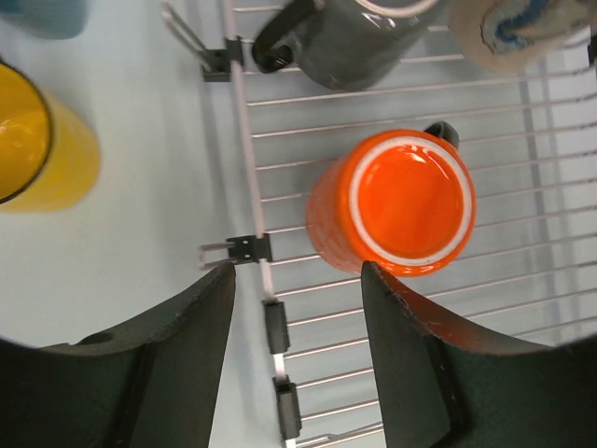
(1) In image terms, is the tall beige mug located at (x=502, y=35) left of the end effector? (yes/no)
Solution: no
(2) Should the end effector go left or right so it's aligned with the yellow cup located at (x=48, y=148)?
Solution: The yellow cup located at (x=48, y=148)? left.
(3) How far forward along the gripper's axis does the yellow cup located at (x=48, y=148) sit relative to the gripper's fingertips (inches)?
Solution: 3.3 in along the approach axis.
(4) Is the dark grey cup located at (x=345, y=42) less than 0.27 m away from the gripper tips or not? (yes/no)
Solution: yes
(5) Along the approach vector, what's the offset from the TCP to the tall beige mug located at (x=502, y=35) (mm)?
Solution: Still 187 mm.
